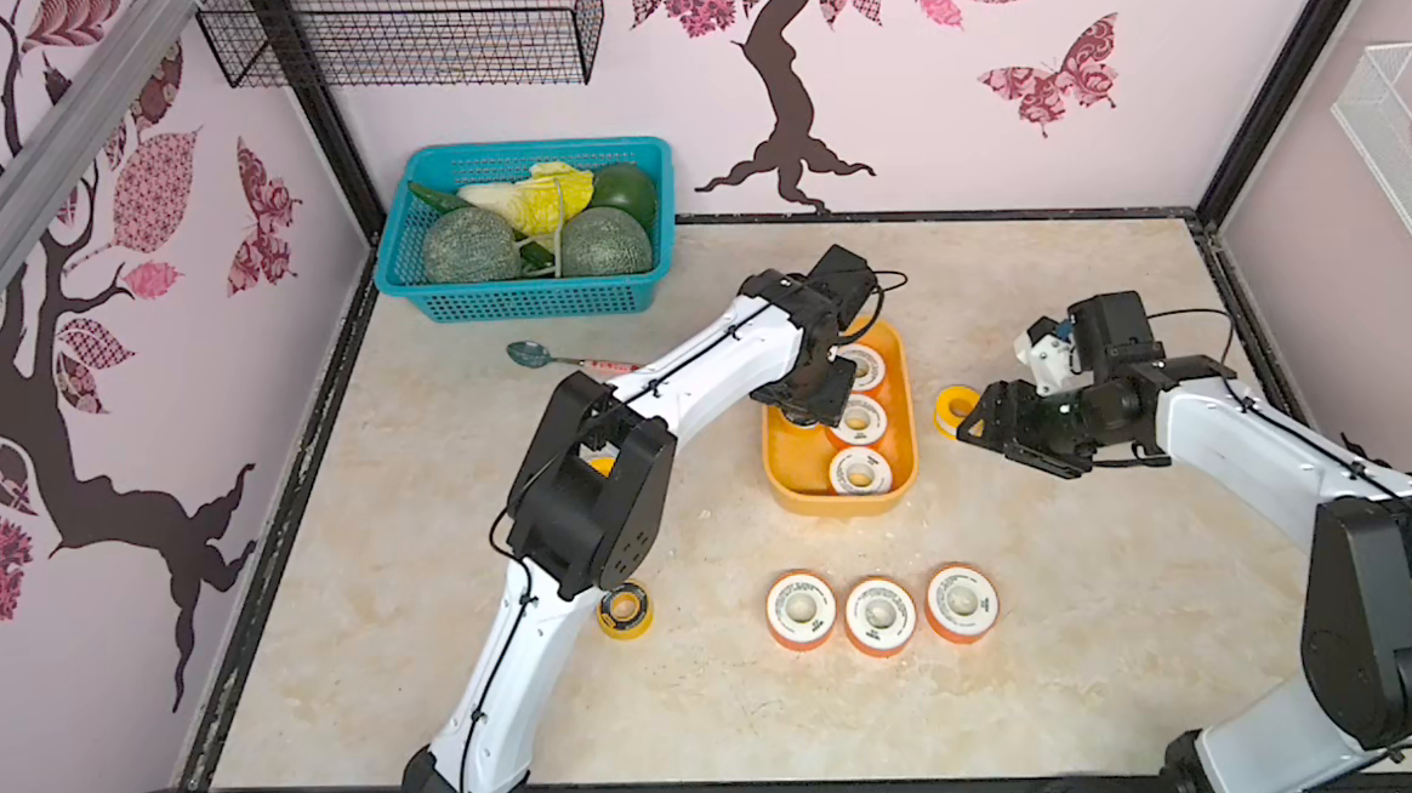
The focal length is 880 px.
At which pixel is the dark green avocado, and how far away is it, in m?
(614, 184), 1.149 m
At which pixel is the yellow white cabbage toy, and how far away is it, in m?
(540, 204), 1.128 m
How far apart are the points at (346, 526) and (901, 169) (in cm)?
82.6
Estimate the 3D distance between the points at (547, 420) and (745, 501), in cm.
41.3
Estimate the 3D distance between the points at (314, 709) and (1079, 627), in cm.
74.2
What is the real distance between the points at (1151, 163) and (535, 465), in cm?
98.2
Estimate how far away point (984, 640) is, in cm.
86.8
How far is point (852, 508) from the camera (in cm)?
94.1
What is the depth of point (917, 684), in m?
0.84
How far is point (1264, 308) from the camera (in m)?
1.18
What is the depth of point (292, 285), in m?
1.07
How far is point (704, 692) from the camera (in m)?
0.84
